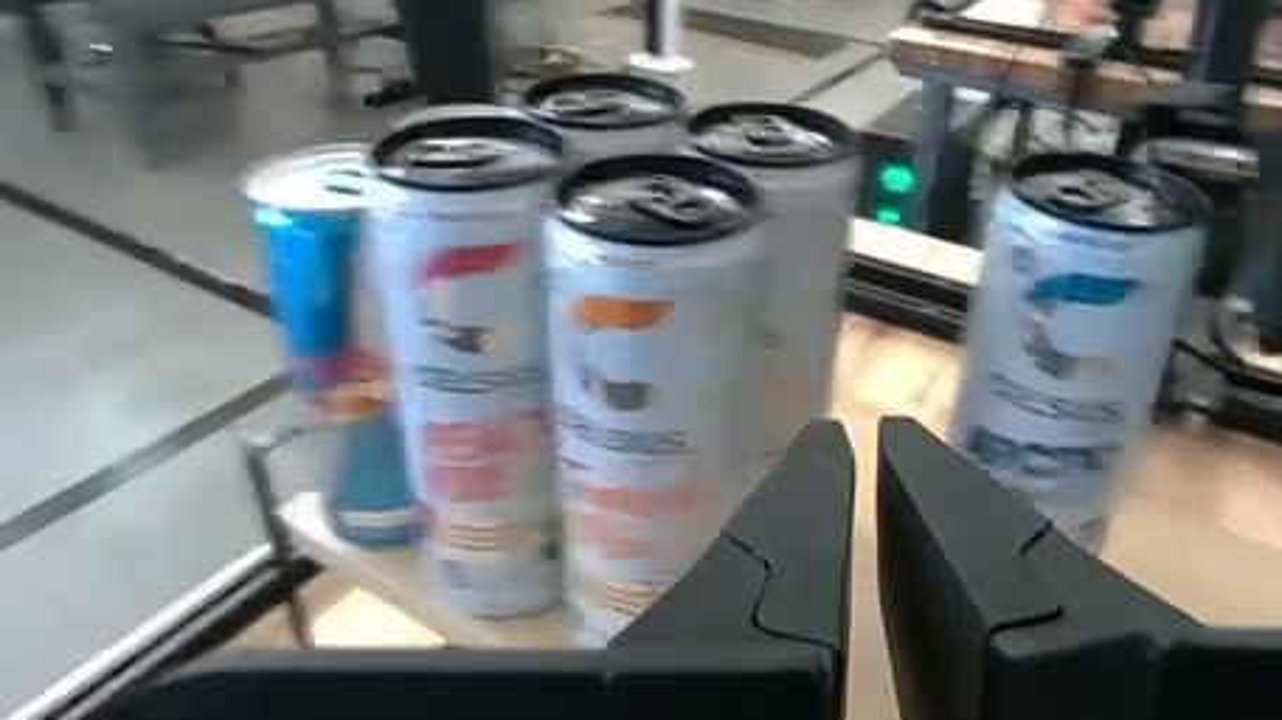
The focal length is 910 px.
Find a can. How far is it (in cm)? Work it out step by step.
Position in the image: (572, 330)
Edges: (553, 401), (761, 393)
Apparent size = √((761 - 553)² + (401 - 393)²) = 208 px
Physical size ≈ 5.5 cm
Depth = focal length × physical size / apparent size = 910 × 5.5 / 208 = 24.1 cm
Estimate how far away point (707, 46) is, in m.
4.673
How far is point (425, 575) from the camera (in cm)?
30.6
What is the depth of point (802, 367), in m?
0.292
